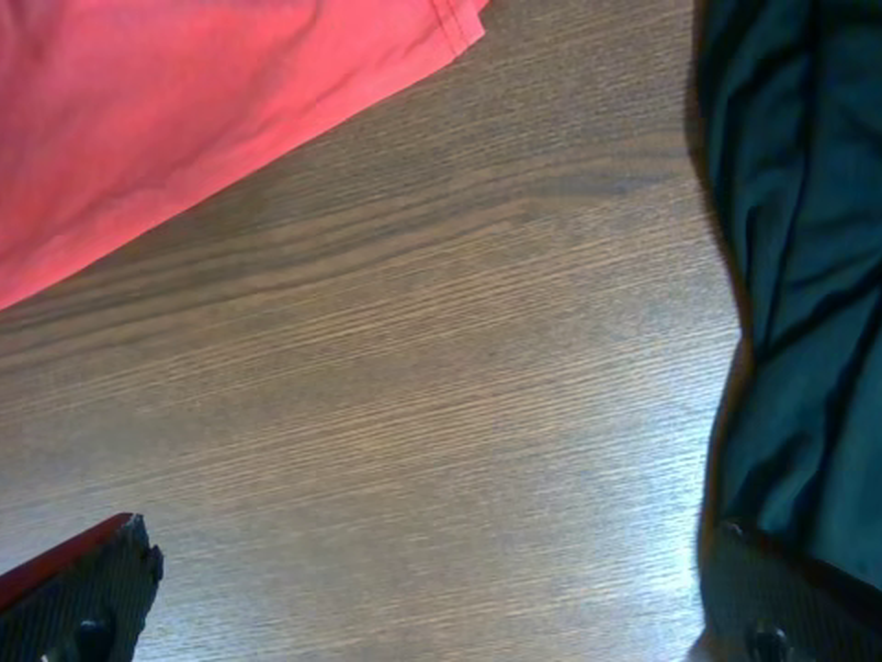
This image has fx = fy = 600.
### How far is the black garment near x=849, y=276 from where the fingertips are? A rough figure will do. Tell me briefly.
23 centimetres, roughly.

